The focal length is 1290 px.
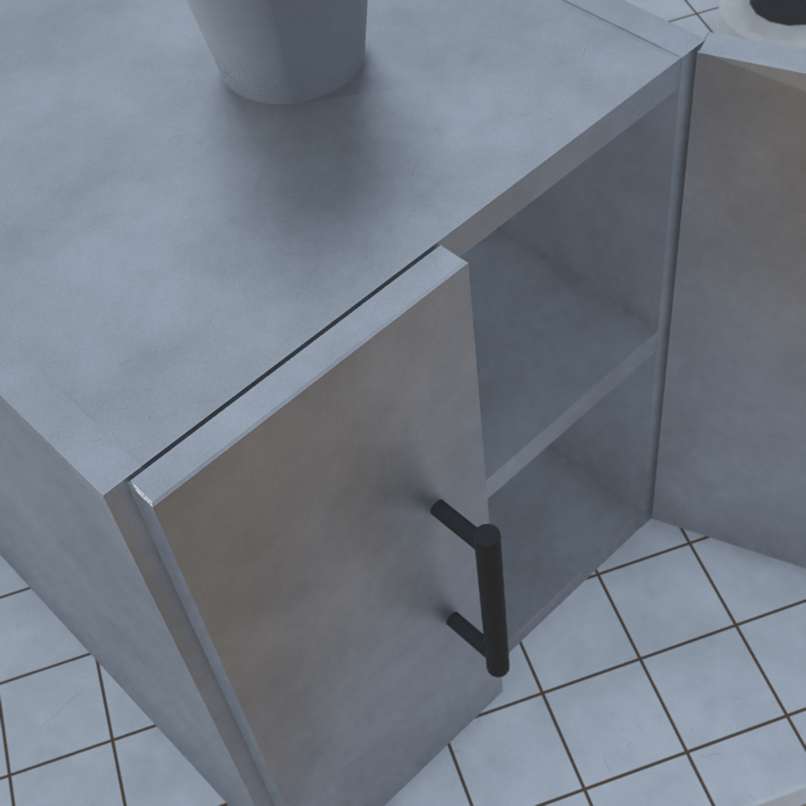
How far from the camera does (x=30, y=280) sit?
47.4 centimetres

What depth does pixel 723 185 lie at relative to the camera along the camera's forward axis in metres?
0.566

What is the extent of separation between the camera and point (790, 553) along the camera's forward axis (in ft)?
2.460

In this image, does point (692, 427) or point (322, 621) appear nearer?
point (322, 621)

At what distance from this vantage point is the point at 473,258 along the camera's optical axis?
69.0 centimetres

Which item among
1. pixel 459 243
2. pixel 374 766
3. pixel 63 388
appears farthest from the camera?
pixel 374 766

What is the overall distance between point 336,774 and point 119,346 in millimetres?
271

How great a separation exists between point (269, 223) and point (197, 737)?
0.267 metres

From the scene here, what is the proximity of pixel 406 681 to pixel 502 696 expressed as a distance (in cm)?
12.2

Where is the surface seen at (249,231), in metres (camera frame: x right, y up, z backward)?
(-0.057, 0.064, -0.479)

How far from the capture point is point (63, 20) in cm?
57.6

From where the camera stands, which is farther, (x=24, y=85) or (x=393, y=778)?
(x=393, y=778)

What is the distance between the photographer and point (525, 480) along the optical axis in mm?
797

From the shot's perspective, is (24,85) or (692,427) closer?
(24,85)

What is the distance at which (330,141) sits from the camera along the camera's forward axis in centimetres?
50.6

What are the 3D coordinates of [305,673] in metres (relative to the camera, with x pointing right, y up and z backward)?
(-0.041, -0.113, -0.541)

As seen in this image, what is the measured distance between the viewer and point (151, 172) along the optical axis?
50.5 centimetres

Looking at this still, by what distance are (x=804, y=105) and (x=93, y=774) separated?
0.509 m

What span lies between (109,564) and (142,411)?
0.286ft

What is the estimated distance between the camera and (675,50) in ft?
1.707

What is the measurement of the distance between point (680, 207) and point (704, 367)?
10.5cm

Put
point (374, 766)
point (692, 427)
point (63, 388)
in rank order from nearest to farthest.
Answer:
point (63, 388), point (374, 766), point (692, 427)

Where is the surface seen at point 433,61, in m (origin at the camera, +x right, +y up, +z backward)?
(0.012, 0.141, -0.532)
